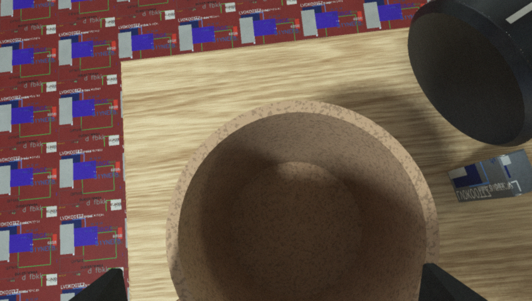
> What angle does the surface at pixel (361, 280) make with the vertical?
about 5 deg
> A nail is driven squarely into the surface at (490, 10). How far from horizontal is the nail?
about 67 deg
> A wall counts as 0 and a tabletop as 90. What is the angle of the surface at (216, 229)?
about 5 deg
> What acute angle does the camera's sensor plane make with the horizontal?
about 10 deg
